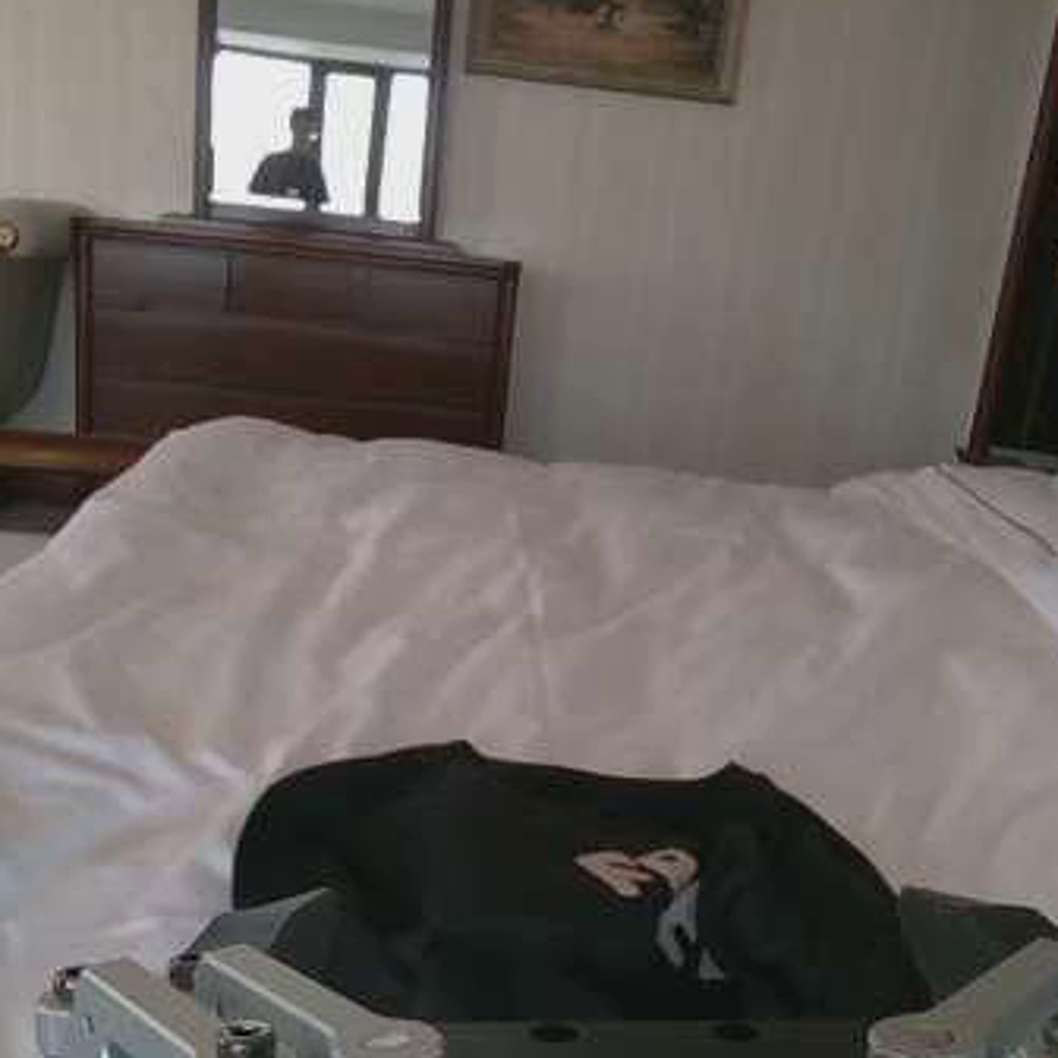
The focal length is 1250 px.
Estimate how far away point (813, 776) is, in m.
0.867
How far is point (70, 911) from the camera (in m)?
0.614
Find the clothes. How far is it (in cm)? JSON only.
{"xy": [549, 880], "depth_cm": 59.4}
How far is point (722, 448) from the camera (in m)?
3.982
